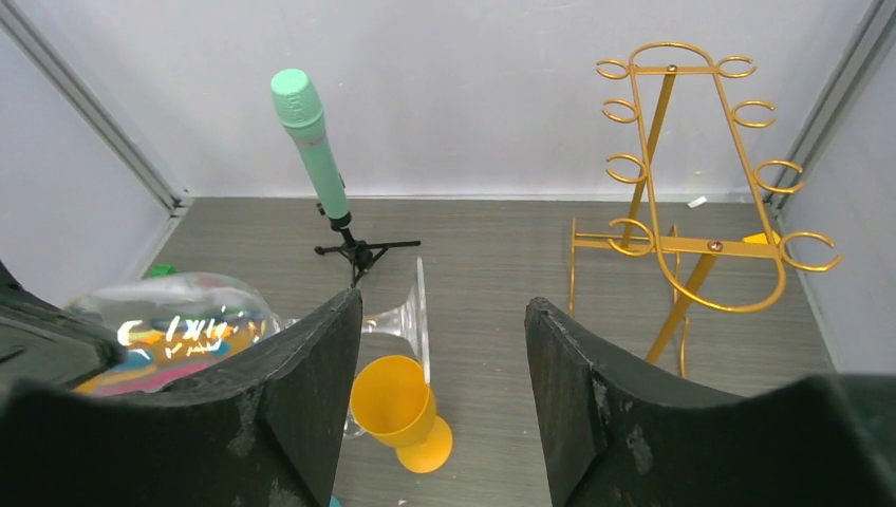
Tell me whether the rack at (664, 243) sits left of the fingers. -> no
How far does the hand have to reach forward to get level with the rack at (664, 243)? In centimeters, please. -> 12.9 cm
